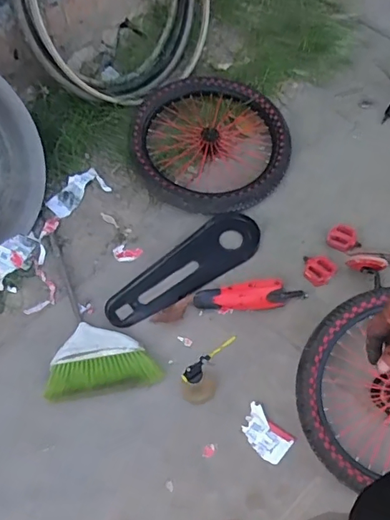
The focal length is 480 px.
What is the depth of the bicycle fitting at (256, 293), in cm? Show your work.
Endpoints: (192, 302), (304, 292)
Real size ≈ 30.7 cm
Apparent size = √((304 − 192)² + (302 − 292)²) = 112 px
Distance = focal length × real size ÷ apparent size = 480 × 30.7 ÷ 112 = 131.6 cm
